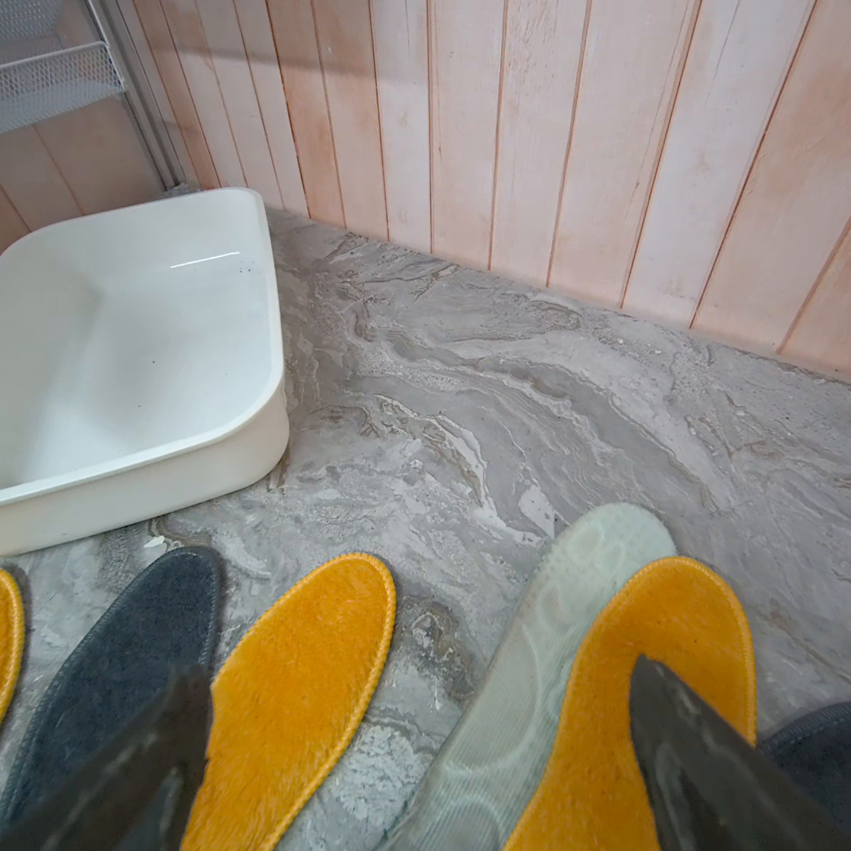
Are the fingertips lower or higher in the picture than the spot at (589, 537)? lower
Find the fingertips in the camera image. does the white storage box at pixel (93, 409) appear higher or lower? higher
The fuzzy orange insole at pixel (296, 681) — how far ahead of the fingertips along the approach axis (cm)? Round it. 10
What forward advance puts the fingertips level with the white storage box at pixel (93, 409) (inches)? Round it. 12
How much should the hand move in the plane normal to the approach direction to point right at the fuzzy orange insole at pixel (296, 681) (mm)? 70 to the left and 137 down
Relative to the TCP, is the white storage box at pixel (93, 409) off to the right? no
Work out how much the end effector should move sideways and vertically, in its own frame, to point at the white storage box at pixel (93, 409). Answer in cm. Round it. 28 to the left and 8 down
